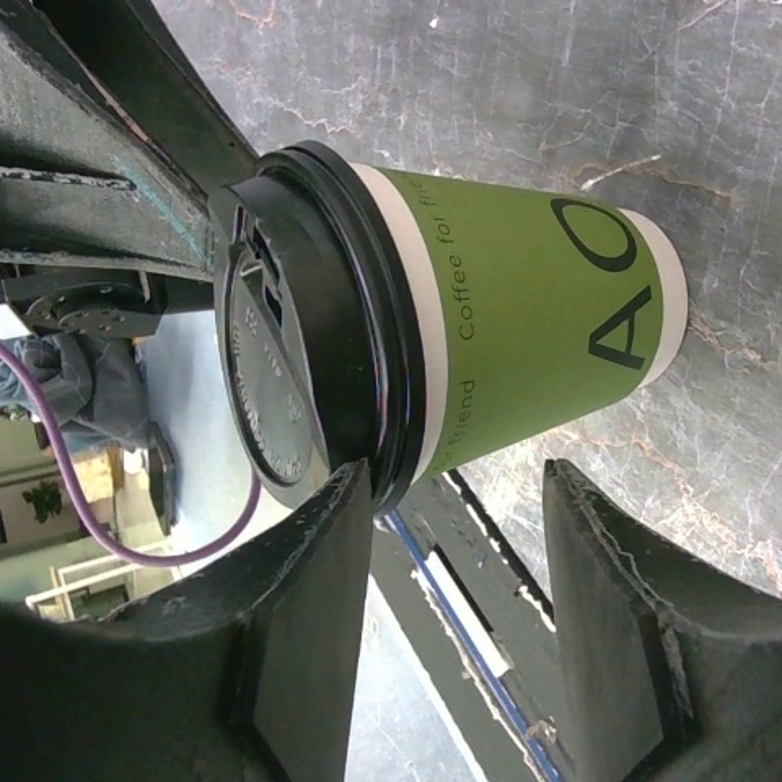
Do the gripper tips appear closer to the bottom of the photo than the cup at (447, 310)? Yes.
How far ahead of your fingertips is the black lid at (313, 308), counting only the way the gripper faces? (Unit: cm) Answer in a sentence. Depth-wise, along the approach, the black lid at (313, 308) lies in front of the fingers by 1.8 cm.
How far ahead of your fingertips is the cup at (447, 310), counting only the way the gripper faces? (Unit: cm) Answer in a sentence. Depth-wise, along the approach, the cup at (447, 310) lies in front of the fingers by 2.5 cm.
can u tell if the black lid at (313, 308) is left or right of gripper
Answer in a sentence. The black lid at (313, 308) is positioned to the gripper's left.
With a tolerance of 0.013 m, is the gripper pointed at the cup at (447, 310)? No.
